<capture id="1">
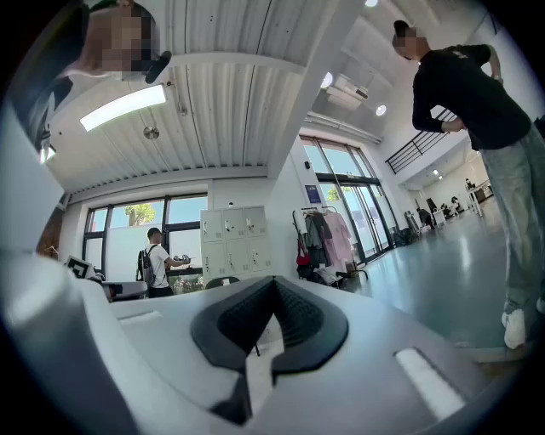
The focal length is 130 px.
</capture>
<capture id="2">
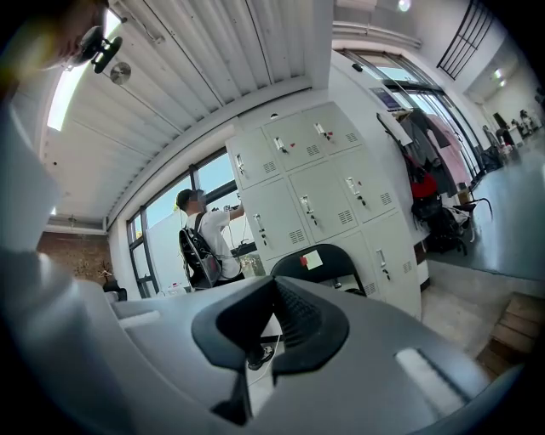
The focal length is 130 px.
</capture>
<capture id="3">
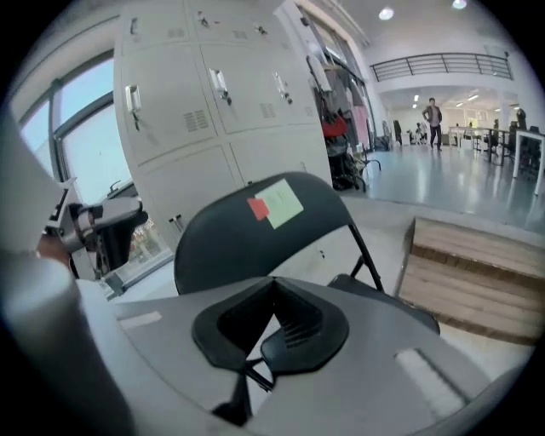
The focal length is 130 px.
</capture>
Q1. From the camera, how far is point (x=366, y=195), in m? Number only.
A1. 1.08

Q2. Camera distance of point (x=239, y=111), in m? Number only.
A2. 0.37

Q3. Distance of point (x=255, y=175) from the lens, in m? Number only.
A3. 0.45

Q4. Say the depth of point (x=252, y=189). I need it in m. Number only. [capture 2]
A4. 0.75

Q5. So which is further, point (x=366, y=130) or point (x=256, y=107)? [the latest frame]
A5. point (x=366, y=130)

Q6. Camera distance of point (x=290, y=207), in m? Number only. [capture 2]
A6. 0.70

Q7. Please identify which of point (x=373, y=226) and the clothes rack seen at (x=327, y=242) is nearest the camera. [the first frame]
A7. clothes rack seen at (x=327, y=242)

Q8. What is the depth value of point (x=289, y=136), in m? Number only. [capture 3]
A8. 0.51

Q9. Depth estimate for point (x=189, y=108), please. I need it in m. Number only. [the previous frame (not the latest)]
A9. 1.18

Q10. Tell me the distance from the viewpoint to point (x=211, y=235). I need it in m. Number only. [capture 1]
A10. 1.52

